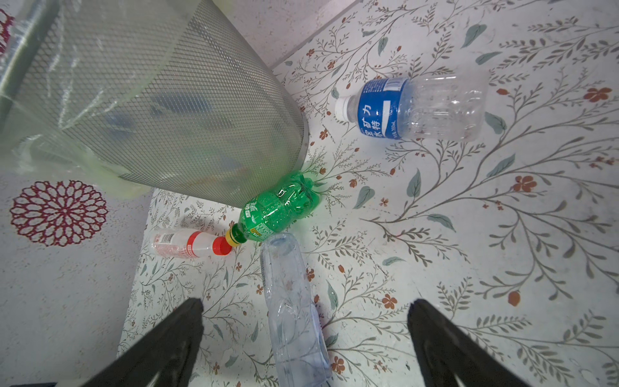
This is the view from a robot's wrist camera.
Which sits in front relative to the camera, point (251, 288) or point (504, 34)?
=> point (504, 34)
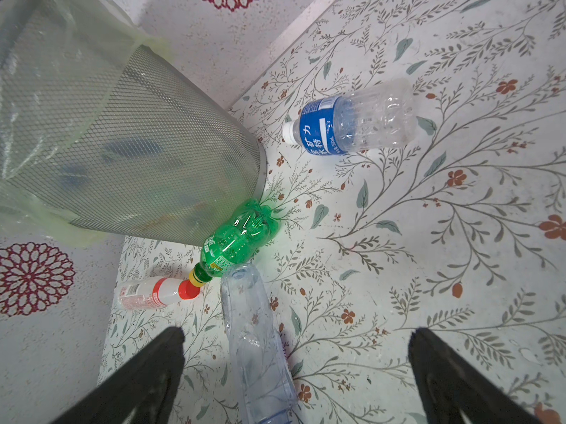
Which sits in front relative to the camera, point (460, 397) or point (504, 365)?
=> point (460, 397)
